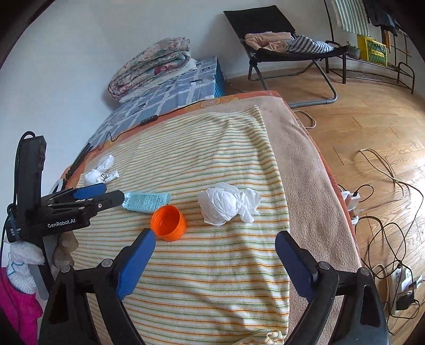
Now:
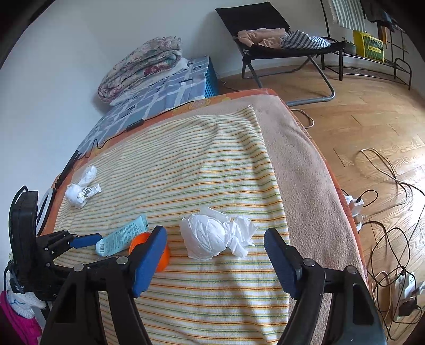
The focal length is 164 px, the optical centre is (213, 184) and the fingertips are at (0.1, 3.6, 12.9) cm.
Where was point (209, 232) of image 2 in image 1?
[223, 199]
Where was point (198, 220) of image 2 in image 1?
[215, 191]
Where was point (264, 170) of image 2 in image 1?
[267, 157]
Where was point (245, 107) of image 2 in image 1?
[251, 106]
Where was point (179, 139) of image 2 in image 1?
[194, 132]
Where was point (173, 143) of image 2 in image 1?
[188, 135]
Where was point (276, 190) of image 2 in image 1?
[276, 172]
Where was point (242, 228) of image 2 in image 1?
[249, 197]
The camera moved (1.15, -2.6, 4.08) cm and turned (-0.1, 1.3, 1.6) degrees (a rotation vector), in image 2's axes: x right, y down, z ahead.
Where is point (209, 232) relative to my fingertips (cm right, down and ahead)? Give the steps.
Match in image 1: (223, 199)
Lens distortion: small
Without the rotation = (223, 199) rotated by (0.1, -1.3, -1.6) degrees = (220, 198)
Parallax in y = 198 - 232 = -34 px
Pixels from centre = 198 - 184 = 14 px
Depth = (focal length · move down - pixels from centre · move ahead) / parallax = (164 · (-2.6) - 14 · 4.08) / (-34) = (-426.4 - 57.12) / (-34) = -483.52 / (-34) = 14.2 cm
Right of the camera ≈ -0.4 cm
Down from the camera ≈ 4.3 cm
From the fingertips = (right, down, depth) - fingertips = (-0.4, 4.3, 14.2) - (0.1, 3.6, 12.9) = (-0.5, 0.7, 1.3) cm
If I closed now, would that point be between the fingertips? maybe
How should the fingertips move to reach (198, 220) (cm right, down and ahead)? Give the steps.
Match in image 1: (215, 191)
Lens distortion: small
Without the rotation = (215, 191) rotated by (0.1, -1.3, -1.6) degrees = (211, 191)
Parallax in y = 191 - 220 = -29 px
Pixels from centre = 191 - 184 = 7 px
Depth = (focal length · move down - pixels from centre · move ahead) / parallax = (164 · (-2.6) - 7 · 4.08) / (-29) = (-426.4 - 28.56) / (-29) = -454.96 / (-29) = 15.7 cm
Right of the camera ≈ -1.5 cm
Down from the camera ≈ 3.6 cm
From the fingertips = (right, down, depth) - fingertips = (-1.5, 3.6, 15.7) - (0.1, 3.6, 12.9) = (-1.6, 0.0, 2.8) cm
If I closed now, would that point be between the fingertips? no
